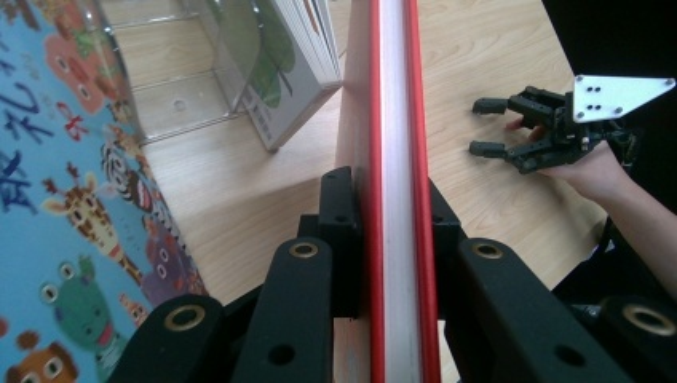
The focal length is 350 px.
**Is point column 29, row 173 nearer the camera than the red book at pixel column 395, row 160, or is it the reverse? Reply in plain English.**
Between point column 29, row 173 and the red book at pixel column 395, row 160, the one that comes first in depth is the red book at pixel column 395, row 160.

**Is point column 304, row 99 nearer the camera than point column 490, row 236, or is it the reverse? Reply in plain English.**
Between point column 304, row 99 and point column 490, row 236, the one that comes first in depth is point column 304, row 99.

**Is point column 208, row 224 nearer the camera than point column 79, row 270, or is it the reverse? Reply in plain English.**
Between point column 208, row 224 and point column 79, row 270, the one that comes first in depth is point column 79, row 270.

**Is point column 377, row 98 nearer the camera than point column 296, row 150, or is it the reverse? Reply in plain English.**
Between point column 377, row 98 and point column 296, row 150, the one that comes first in depth is point column 377, row 98.

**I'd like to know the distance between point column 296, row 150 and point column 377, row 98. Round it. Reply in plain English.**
Straight-line distance, point column 296, row 150 to point column 377, row 98: 0.26 metres.

